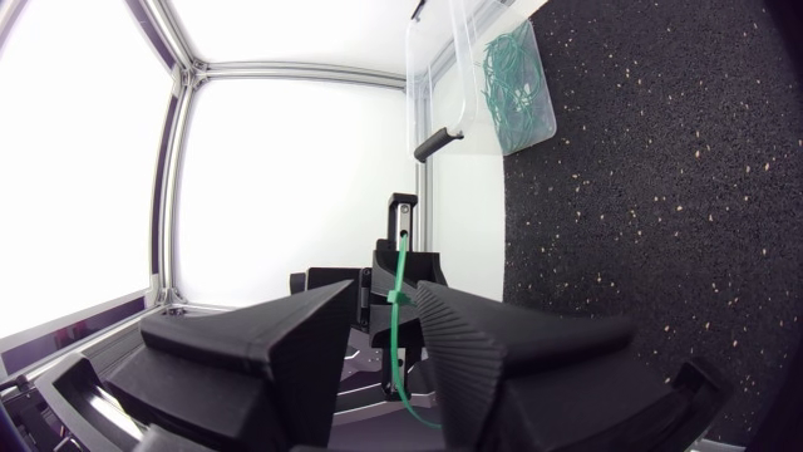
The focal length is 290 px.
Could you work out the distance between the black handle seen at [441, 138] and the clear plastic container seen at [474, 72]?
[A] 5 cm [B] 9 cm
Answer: B
